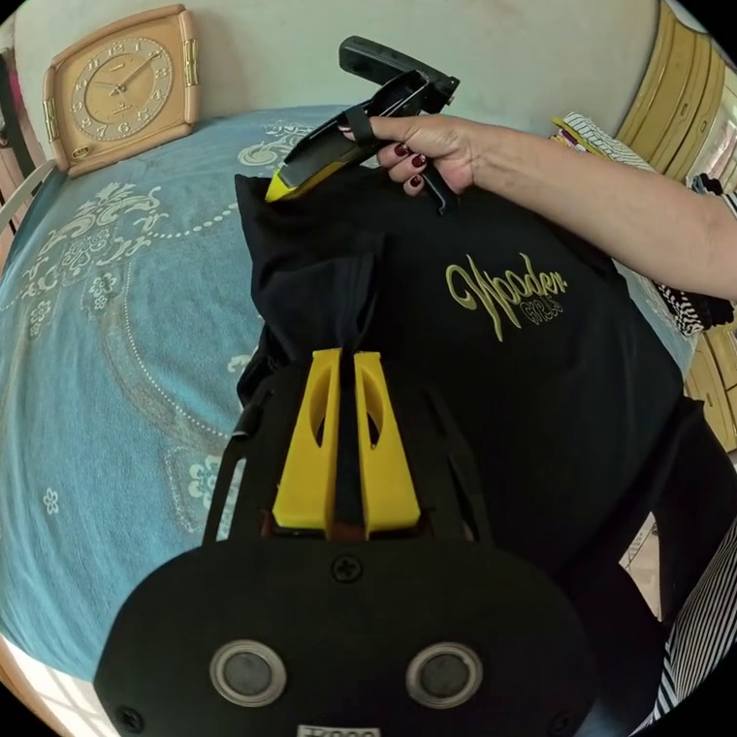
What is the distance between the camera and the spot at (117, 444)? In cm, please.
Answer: 15 centimetres
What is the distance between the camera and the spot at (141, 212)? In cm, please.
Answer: 27 centimetres
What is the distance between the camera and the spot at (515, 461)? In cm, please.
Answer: 21 centimetres
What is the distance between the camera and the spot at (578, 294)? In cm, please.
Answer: 32 centimetres
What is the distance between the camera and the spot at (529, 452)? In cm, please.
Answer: 21 centimetres
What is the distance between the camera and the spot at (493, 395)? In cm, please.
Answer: 23 centimetres
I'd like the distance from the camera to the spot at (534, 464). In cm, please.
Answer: 21 centimetres
